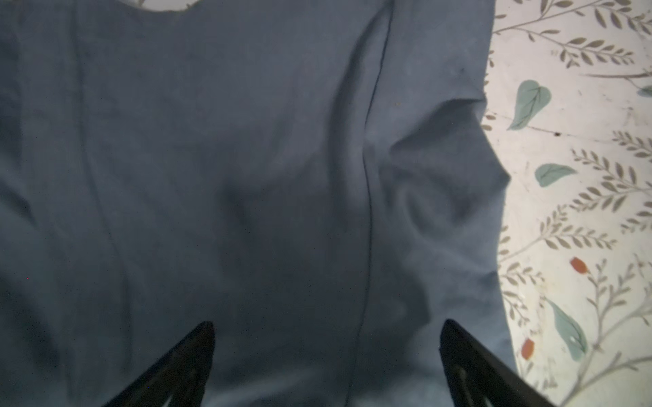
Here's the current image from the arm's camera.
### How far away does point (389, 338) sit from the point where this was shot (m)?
Roughly 0.110 m.

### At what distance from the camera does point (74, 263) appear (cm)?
10.8 cm or so.

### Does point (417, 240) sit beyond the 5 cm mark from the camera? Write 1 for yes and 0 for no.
1

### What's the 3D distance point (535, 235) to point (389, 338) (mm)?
About 96 mm apart.

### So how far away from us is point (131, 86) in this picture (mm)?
Maybe 114 mm.

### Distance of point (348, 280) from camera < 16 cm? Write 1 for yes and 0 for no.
1

